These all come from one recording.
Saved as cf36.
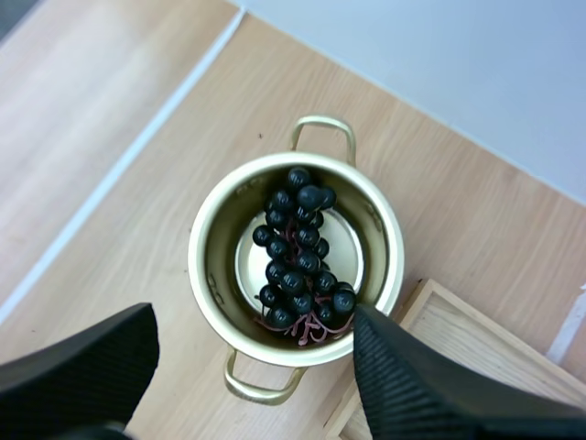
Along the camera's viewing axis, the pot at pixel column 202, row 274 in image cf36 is 0.276 meters out.
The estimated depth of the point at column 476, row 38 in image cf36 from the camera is 0.257 meters.
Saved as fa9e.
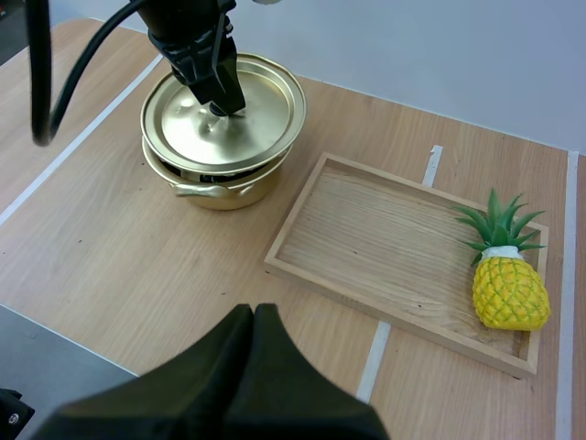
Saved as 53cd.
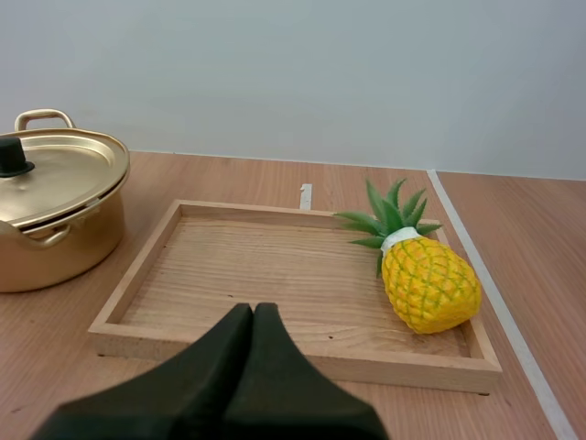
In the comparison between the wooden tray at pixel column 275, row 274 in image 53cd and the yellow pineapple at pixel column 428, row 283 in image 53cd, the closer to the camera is the yellow pineapple.
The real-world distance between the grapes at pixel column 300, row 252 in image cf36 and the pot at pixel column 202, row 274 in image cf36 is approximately 0.081 meters.
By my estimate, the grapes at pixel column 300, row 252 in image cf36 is 0.297 meters from the camera.
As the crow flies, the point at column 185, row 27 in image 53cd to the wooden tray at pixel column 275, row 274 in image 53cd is 0.300 meters.
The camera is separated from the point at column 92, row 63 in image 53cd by 0.425 meters.
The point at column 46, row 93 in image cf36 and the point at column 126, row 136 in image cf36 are 0.116 meters apart.
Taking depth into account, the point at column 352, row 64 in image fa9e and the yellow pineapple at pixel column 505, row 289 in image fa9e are 0.349 meters apart.
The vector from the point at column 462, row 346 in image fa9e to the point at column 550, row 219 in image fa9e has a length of 0.204 meters.
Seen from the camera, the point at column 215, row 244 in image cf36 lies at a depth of 0.298 meters.
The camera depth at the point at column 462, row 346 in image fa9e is 0.317 meters.
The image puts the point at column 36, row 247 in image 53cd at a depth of 0.241 meters.
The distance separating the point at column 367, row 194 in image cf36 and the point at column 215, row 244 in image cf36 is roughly 0.131 meters.
